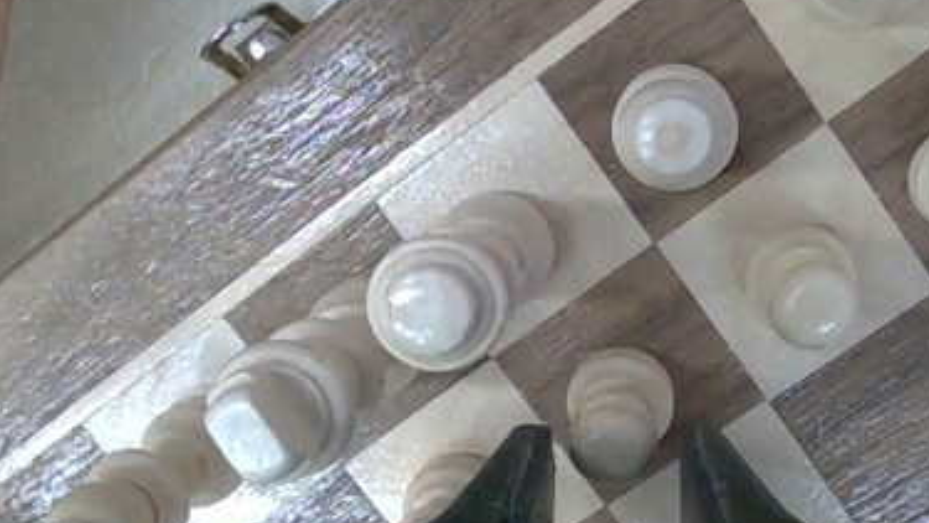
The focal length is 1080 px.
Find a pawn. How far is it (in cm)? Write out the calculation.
Position in the image: (618, 402)
Edge pixels: (619, 348), (619, 484)
Span in the image = 484 - 348 = 136 px
True span: about 2.0 cm
Depth = focal length * true span / span in the image = 1080 * 2.0 / 136 = 15.9 cm
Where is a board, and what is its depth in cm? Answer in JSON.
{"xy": [177, 221], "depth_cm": 16.4}
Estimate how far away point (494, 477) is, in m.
0.12
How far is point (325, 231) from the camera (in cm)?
16.3
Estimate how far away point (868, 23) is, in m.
0.15
